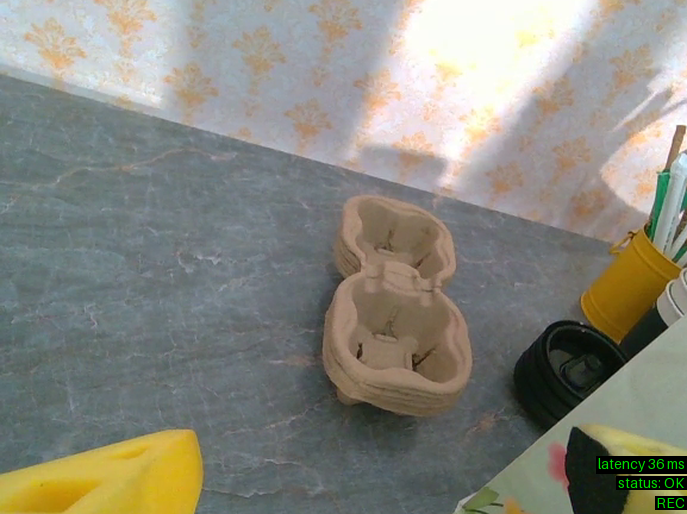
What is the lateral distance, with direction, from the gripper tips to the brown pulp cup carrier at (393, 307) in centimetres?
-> Right 0.9cm
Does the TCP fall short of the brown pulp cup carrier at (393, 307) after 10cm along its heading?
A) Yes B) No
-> A
